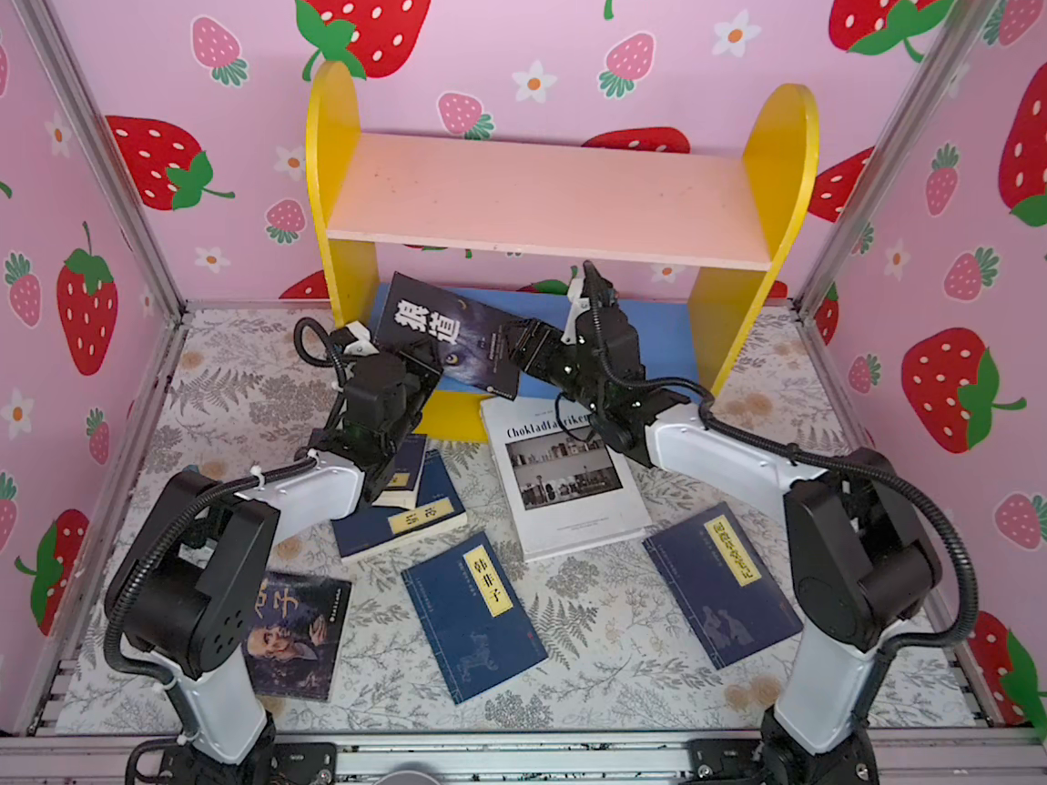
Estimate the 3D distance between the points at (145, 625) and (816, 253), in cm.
119.5
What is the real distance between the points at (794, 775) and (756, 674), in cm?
17.7
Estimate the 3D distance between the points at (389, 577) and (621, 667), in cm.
32.2
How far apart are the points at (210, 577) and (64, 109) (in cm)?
78.4
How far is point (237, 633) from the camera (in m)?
0.515
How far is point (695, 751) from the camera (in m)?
0.769
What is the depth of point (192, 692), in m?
0.547
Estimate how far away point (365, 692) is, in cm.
81.7
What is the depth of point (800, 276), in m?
1.259
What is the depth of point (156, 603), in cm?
48.5
